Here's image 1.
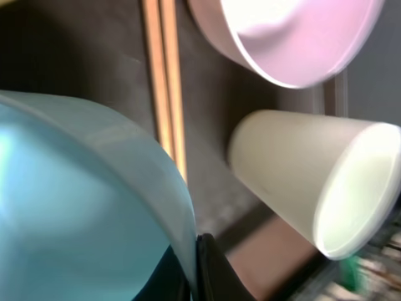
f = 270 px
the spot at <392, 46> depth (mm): 211
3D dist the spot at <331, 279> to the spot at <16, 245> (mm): 373
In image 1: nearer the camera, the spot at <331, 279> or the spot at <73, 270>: spot at <73, 270>
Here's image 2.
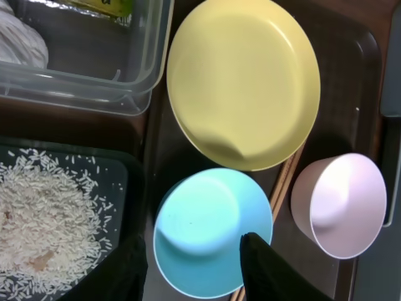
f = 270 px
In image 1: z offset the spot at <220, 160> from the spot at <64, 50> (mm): 73
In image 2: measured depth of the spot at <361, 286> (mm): 381
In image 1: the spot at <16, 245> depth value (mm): 124
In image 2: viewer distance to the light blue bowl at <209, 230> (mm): 293
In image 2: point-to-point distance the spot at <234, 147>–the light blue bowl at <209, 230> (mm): 94
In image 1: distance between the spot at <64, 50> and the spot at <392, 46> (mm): 229
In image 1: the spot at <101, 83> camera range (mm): 137
